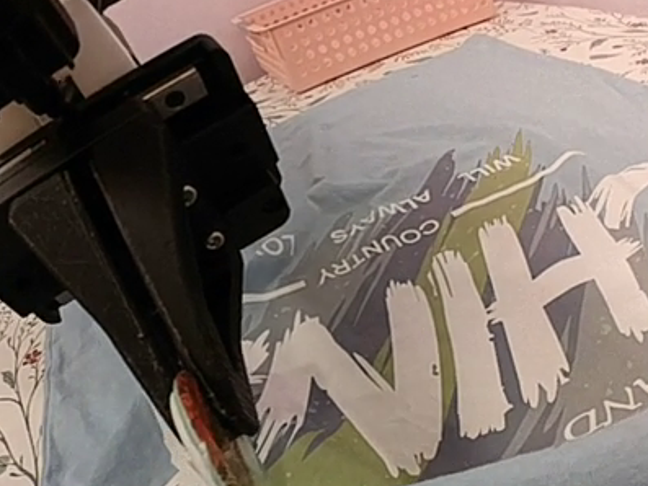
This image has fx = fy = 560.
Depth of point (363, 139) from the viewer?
0.436 m
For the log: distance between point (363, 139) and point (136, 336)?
0.340 m
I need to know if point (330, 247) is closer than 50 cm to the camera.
yes
